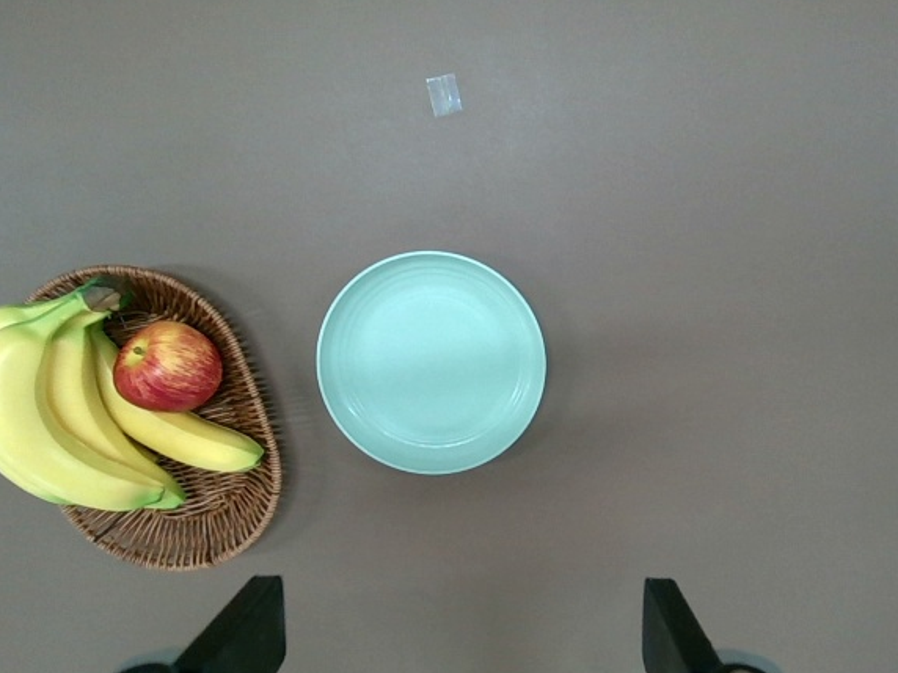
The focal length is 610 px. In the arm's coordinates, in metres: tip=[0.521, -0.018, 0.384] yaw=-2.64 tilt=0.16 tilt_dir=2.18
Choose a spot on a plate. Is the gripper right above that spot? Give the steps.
Plate: pixel (430, 345)
Where the gripper would land: (484, 324)
Gap right in the picture: about -0.048 m
Gap up in the picture: about -0.019 m
Picture right, in the arm's axes = (cos(yaw), sin(yaw)) = (cos(-2.64), sin(-2.64)) = (-0.877, -0.481)
Picture up, in the arm's axes = (-sin(yaw), cos(yaw)) = (0.481, -0.877)
Move = gap right * picture right + gap up * picture up = -0.048 * (-0.877, -0.481) + (-0.019) * (0.481, -0.877) = (0.033, 0.040) m
New position = tip + move = (0.521, -0.018) + (0.033, 0.040) = (0.554, 0.022) m
Length of the move = sqrt(0.033^2 + 0.040^2) = 0.052 m
Lined up (within 0.02 m)? 0.052 >= 0.02, so no
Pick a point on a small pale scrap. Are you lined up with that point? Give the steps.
Small pale scrap: pixel (445, 96)
Where the gripper would land: (484, 324)
Gap right in the picture: about -0.027 m
Gap up in the picture: about 0.190 m
Picture right, in the arm's axes = (cos(yaw), sin(yaw)) = (cos(-2.64), sin(-2.64)) = (-0.877, -0.481)
Picture up, in the arm's axes = (-sin(yaw), cos(yaw)) = (0.481, -0.877)
Move = gap right * picture right + gap up * picture up = -0.027 * (-0.877, -0.481) + 0.190 * (0.481, -0.877) = (0.115, -0.154) m
New position = tip + move = (0.521, -0.018) + (0.115, -0.154) = (0.636, -0.172) m
Length of the move = sqrt(0.115^2 + (-0.154)^2) = 0.192 m
Lined up (within 0.02 m)? 0.192 >= 0.02, so no
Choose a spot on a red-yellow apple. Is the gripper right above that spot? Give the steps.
Red-yellow apple: pixel (170, 369)
Where the gripper would land: (484, 324)
Gap right in the picture: about -0.244 m
Gap up in the picture: about -0.017 m
Picture right, in the arm's axes = (cos(yaw), sin(yaw)) = (cos(-2.64), sin(-2.64)) = (-0.877, -0.481)
Picture up, in the arm's axes = (-sin(yaw), cos(yaw)) = (0.481, -0.877)
Move = gap right * picture right + gap up * picture up = -0.244 * (-0.877, -0.481) + (-0.017) * (0.481, -0.877) = (0.206, 0.132) m
New position = tip + move = (0.521, -0.018) + (0.206, 0.132) = (0.727, 0.114) m
Length of the move = sqrt(0.206^2 + 0.132^2) = 0.245 m
Lined up (within 0.02 m)? 0.245 >= 0.02, so no
